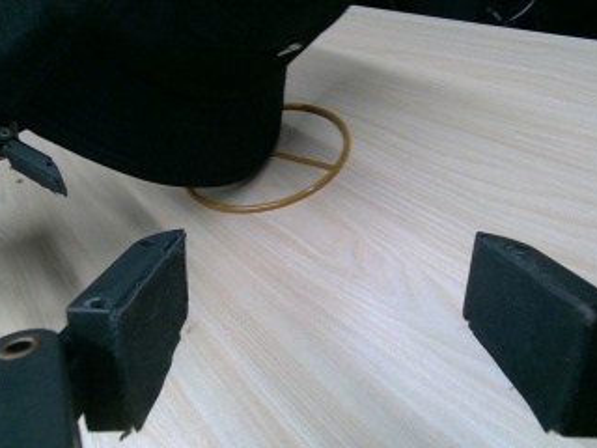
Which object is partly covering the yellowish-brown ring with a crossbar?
the dark cap
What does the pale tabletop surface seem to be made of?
It seems to be made of light wood or a wood-look laminate.
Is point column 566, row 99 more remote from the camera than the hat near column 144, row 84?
Yes.
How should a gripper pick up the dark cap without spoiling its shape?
Pinch it gently by the edge of its brim and lift slowly, without crushing the crown.
